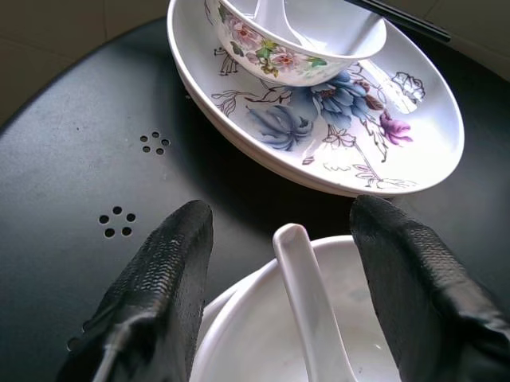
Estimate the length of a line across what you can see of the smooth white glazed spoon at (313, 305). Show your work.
Real span ≈ 1.3 cm
Edge pixels: (293, 312), (329, 300)
Span in pixels = √((329 - 293)² + (312 - 300)²) = 38 px
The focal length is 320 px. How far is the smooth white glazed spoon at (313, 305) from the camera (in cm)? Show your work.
Distance = focal length × real span / span in pixels = 320 × 1.3 / 38 = 10.9 cm
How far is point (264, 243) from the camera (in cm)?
17.0
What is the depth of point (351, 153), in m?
0.222
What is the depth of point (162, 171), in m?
0.173
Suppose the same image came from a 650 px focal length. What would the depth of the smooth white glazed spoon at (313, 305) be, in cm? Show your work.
Distance = focal length × real span / span in pixels = 650 × 1.3 / 38 = 22.2 cm
